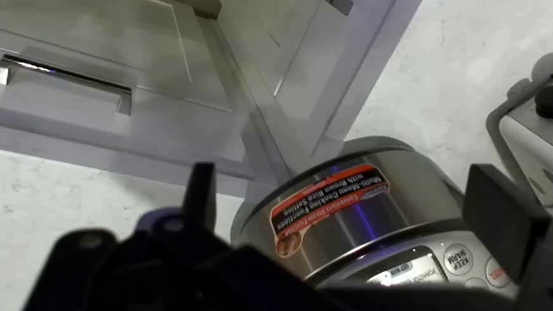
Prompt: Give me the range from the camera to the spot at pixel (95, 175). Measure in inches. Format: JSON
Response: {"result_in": 15.7}

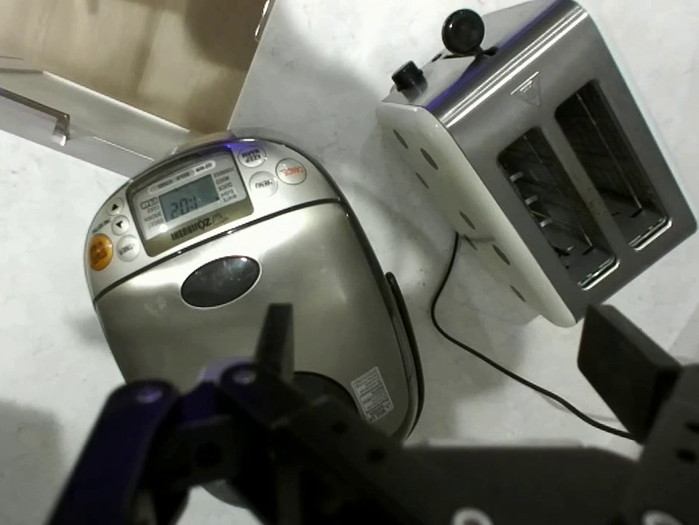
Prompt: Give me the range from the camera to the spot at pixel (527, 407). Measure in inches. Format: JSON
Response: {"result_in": 28.9}

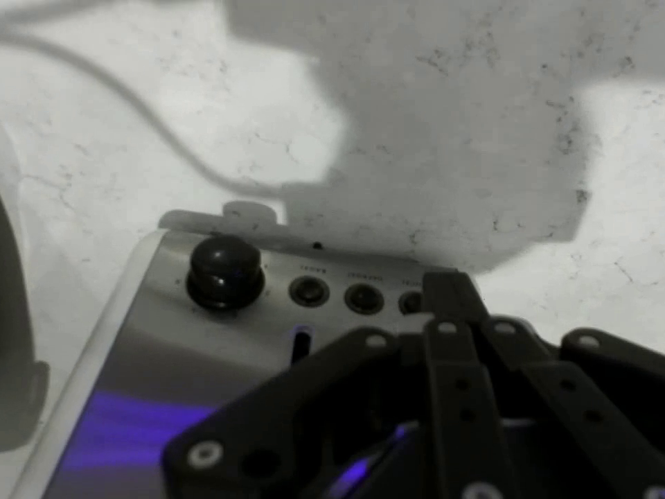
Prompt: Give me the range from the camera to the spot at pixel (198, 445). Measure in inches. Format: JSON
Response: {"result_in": 3.5}

